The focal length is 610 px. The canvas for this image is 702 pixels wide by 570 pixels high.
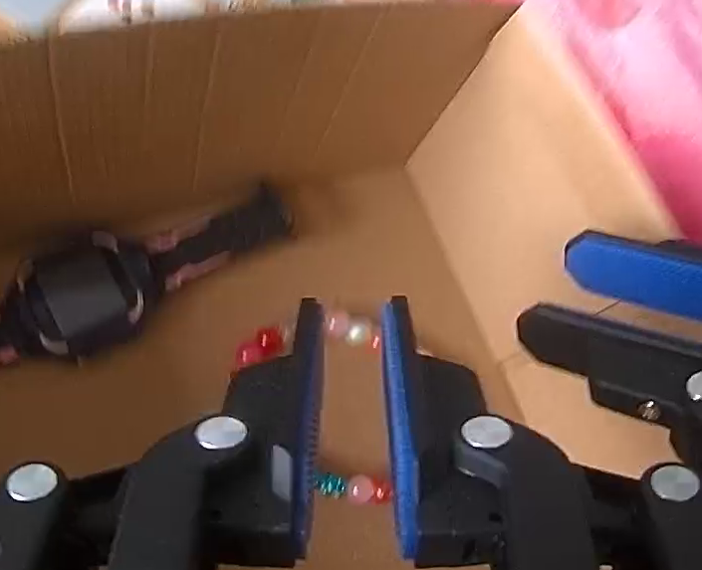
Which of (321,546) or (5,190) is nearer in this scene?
(5,190)

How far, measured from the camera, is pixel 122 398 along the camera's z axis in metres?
0.216

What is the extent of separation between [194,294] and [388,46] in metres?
0.121

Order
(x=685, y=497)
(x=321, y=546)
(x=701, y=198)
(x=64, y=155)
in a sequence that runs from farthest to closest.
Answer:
1. (x=701, y=198)
2. (x=321, y=546)
3. (x=64, y=155)
4. (x=685, y=497)

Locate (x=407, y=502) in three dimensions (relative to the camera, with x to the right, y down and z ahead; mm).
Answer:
(8, 30, 81)

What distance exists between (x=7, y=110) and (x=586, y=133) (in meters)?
0.186

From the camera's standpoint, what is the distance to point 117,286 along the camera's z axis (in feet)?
0.711

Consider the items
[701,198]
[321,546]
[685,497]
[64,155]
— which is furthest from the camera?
[701,198]

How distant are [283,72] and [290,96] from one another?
1.5 centimetres

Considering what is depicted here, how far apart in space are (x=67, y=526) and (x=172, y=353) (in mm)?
159

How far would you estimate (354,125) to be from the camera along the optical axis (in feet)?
0.791

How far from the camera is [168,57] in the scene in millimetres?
160

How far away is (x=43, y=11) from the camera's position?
0.258 metres

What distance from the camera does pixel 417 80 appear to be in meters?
0.227

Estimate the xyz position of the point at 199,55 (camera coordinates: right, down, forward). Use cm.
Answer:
(-4.5, -6.6, 16.6)

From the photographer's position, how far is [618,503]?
7.9 cm

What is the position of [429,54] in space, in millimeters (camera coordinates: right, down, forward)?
(29, -85, 214)

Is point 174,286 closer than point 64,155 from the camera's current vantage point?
No

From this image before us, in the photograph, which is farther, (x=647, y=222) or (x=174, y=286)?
(x=174, y=286)

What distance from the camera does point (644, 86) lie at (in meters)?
0.346

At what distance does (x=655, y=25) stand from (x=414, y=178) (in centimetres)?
23.2

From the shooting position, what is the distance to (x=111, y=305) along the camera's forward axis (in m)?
0.214

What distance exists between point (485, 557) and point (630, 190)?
0.492 ft
